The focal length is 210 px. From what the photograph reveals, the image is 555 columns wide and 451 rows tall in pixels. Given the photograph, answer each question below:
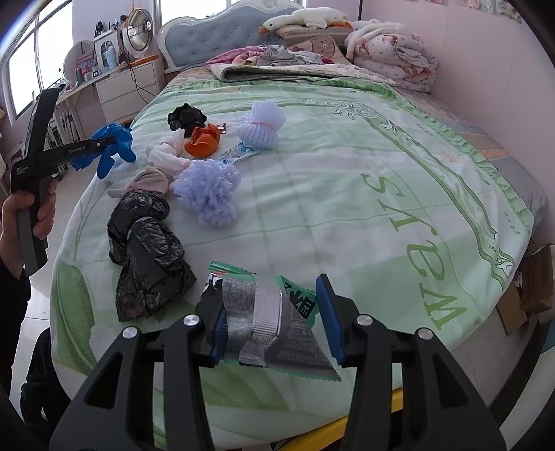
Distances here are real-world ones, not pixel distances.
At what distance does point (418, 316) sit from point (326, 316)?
0.455 ft

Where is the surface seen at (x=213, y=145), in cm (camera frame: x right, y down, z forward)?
(-9.8, -12.0, 29.4)

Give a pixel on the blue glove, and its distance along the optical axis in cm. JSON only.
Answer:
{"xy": [113, 146], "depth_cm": 23.6}

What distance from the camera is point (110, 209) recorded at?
21.3 cm

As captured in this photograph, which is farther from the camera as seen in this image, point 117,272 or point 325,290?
point 117,272

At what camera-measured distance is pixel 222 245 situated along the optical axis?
0.185m

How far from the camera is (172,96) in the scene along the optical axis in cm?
51.9

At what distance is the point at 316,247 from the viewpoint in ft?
0.633

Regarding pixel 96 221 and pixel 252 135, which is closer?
pixel 96 221

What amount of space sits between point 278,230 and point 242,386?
0.463 ft

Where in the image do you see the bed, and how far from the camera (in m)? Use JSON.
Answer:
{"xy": [381, 156], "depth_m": 0.320}

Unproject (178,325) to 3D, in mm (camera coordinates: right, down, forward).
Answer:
(-39, 39, 70)

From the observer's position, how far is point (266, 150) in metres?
0.305

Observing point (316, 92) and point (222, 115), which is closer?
point (222, 115)

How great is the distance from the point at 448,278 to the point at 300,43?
1669mm

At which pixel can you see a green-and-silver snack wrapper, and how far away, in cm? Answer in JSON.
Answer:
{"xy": [273, 318], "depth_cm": 9.7}

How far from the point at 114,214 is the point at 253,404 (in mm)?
198

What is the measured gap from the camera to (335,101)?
1.707 ft

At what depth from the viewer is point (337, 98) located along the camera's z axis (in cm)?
55.7

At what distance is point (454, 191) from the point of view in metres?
0.270
